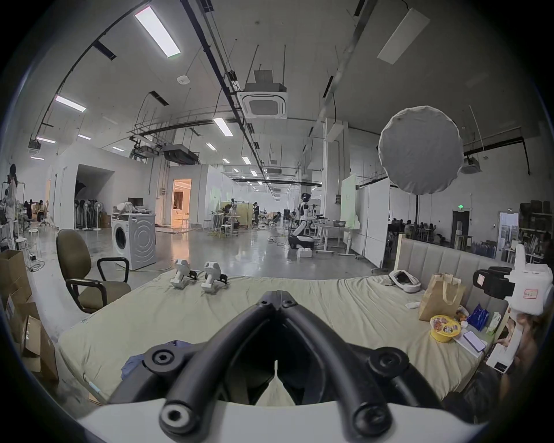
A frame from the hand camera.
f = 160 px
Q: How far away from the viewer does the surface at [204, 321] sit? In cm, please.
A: Estimated at 60.3cm.
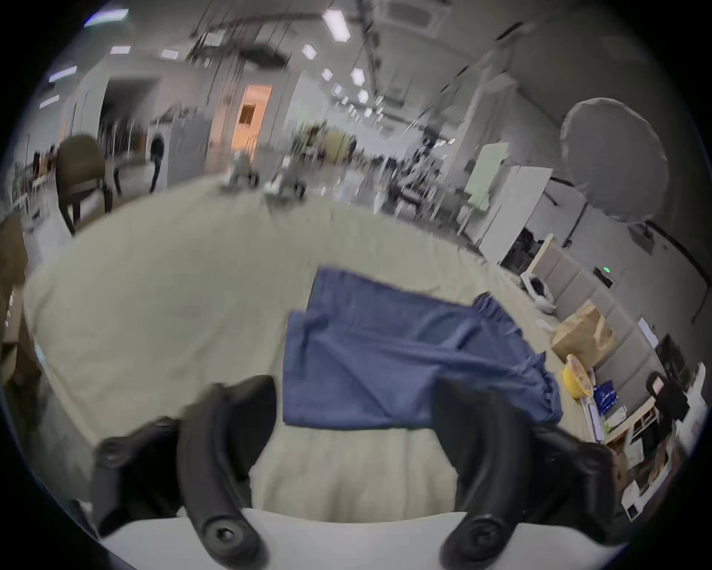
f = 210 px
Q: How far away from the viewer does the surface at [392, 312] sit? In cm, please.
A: Estimated at 40.3cm.
